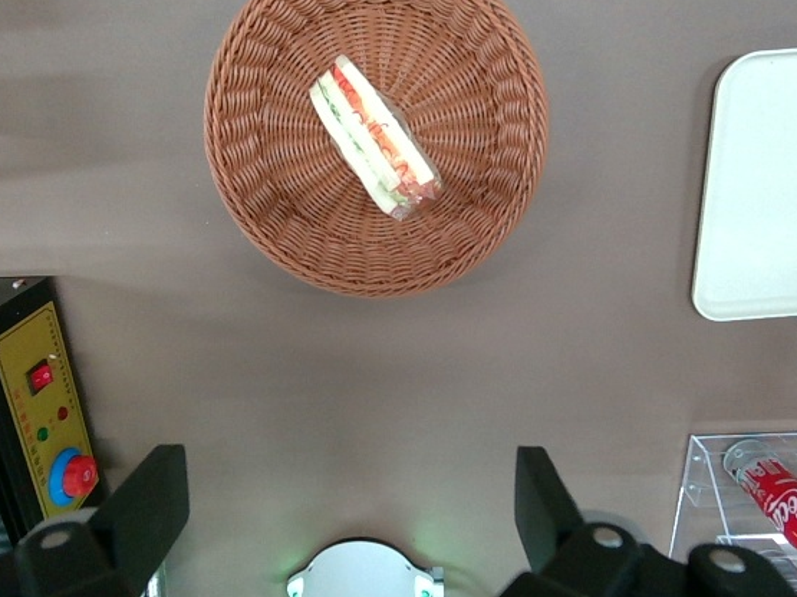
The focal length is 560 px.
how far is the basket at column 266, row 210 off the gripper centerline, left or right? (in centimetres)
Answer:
10.8cm to the left.
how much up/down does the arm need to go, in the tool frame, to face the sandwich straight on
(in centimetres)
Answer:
11.3cm up.
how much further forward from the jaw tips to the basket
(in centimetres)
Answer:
37.1cm.
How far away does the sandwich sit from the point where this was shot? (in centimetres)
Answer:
43.5cm.
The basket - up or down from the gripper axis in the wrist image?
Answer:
Up.
